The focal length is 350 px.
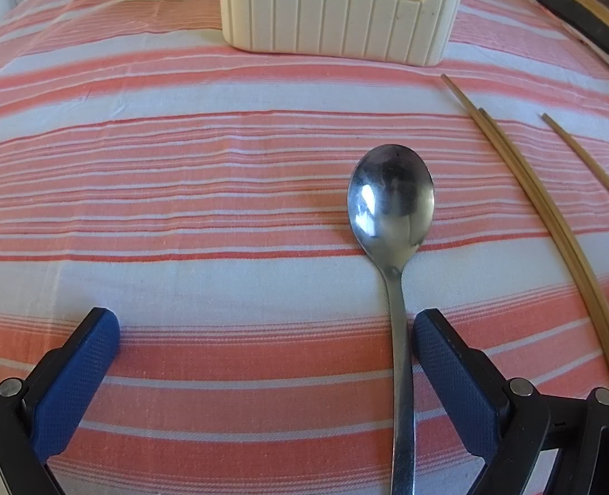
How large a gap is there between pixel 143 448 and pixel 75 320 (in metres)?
0.051

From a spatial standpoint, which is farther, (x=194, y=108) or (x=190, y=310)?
(x=194, y=108)

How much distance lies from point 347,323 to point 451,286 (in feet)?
0.144

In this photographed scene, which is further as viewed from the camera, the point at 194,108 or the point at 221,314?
the point at 194,108

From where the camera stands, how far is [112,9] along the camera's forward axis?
0.754ft

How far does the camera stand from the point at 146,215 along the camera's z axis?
127 mm

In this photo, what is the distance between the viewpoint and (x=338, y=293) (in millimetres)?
119

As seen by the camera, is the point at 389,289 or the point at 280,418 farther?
the point at 389,289

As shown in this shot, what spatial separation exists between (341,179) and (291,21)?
4.44 inches

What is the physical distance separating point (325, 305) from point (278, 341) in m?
0.020

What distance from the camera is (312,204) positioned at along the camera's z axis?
0.137 meters

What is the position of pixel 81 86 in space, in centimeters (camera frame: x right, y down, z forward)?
(-13.8, -9.9, 16.7)

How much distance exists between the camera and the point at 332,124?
0.533ft

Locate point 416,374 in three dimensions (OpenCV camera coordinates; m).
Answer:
(0.038, 0.043, 0.107)

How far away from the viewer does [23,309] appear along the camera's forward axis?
3.93 inches

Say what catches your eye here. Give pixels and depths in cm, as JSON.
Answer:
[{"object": "steel spoon", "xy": [393, 214], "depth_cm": 12.1}]

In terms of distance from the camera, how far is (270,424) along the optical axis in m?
0.095

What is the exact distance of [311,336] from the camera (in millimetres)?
111
